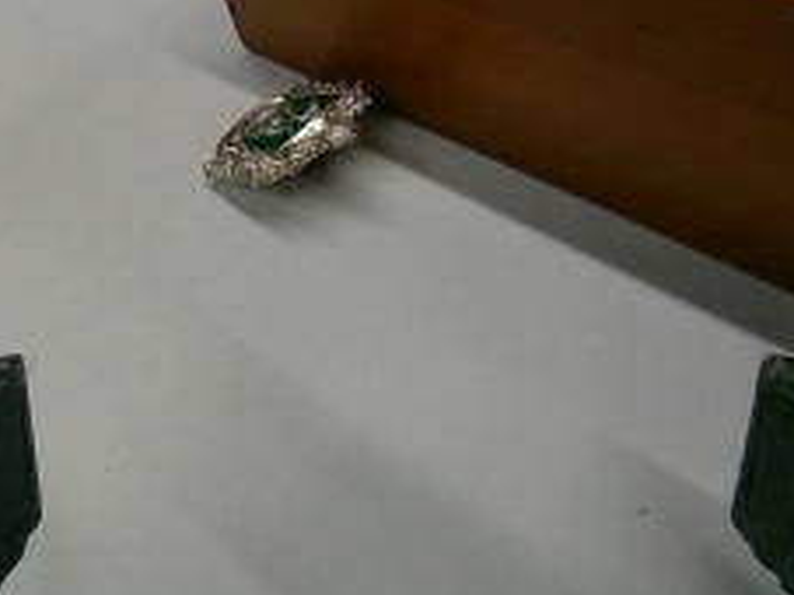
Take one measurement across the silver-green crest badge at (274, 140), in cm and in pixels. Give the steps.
Real span ≈ 3.7 cm
Edge pixels: (207, 174), (366, 94)
Apparent span = sqrt((366 - 207)^2 + (174 - 94)^2) = 178 px
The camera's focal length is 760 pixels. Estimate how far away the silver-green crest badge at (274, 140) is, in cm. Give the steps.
Distance = focal length * real span / apparent span = 760 * 3.7 / 178 = 15.8 cm
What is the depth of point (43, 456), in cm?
13.7
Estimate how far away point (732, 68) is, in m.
0.102
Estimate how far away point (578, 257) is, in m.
0.138
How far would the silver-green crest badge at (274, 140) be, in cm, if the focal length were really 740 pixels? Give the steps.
Distance = focal length * real span / apparent span = 740 * 3.7 / 178 = 15.4 cm
